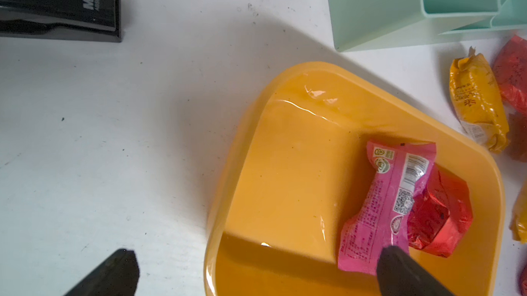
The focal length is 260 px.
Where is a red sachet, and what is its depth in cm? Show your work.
Position in the image: (440, 218)
Endpoints: (422, 250), (461, 179)
Apparent size = √((461 − 422)² + (250 − 179)²) = 81 px
Actual size ≈ 6.7 cm
Depth = focal length × actual size ÷ apparent size = 260 × 6.7 ÷ 81 = 21.5 cm
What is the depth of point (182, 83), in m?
0.192
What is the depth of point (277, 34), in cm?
22.1
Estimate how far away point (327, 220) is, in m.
0.229
